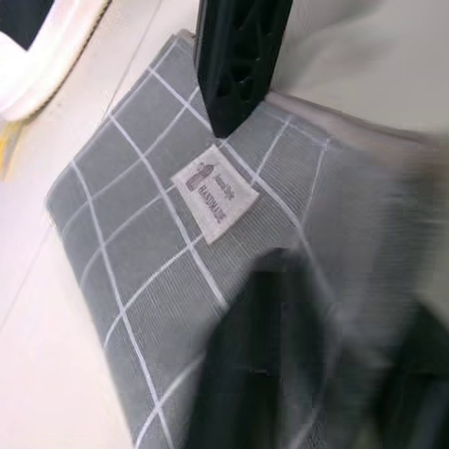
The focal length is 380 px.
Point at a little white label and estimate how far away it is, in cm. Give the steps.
Location: (217, 196)
Opposite edges: (191, 210), (236, 172)
Apparent size = √((236 - 191)² + (210 - 172)²) = 59 px
Real size ≈ 2.2 cm
Distance from the camera = focal length × real size / apparent size = 380 × 2.2 / 59 = 14.2 cm
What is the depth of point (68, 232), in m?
0.178
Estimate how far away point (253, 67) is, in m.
0.132
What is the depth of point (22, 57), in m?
0.346
